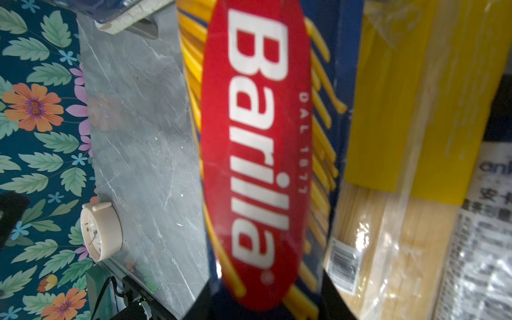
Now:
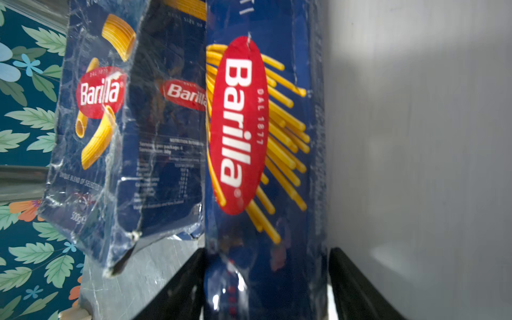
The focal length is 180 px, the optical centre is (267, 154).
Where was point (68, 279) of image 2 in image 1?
[85, 189]
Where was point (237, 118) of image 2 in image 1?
moved
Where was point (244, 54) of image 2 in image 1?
moved
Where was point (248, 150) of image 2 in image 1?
moved
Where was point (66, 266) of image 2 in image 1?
[80, 177]
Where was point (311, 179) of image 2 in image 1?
moved
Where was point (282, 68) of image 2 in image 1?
moved
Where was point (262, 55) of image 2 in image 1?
moved
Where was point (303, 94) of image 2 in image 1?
moved
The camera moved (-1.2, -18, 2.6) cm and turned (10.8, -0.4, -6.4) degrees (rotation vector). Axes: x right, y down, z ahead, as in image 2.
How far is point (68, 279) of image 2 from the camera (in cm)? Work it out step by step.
Match in image 1: (85, 189)
Lens distortion: small, but non-square pixels can throw off triangulation
Estimated depth: about 48.1 cm
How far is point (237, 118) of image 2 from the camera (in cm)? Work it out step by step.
Match in image 1: it moved, so can't triangulate
Estimated depth: about 8.2 cm
